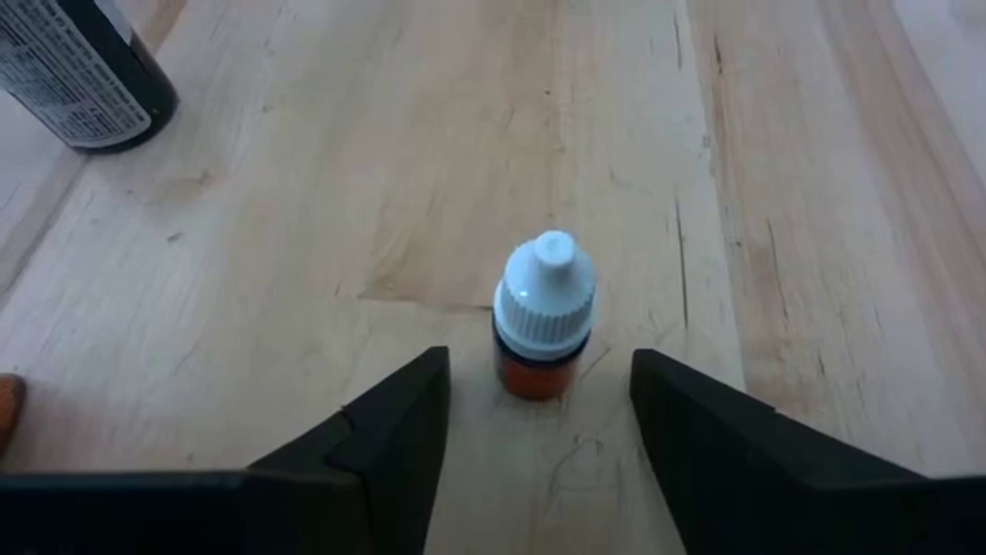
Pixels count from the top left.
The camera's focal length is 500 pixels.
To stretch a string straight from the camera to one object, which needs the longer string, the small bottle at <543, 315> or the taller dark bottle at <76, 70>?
the taller dark bottle
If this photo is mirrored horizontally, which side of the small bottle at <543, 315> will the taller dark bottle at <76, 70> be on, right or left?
right
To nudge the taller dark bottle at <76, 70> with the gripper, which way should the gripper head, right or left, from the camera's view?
left
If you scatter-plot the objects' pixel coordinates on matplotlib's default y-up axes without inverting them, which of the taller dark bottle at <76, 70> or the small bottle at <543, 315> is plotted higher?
the small bottle
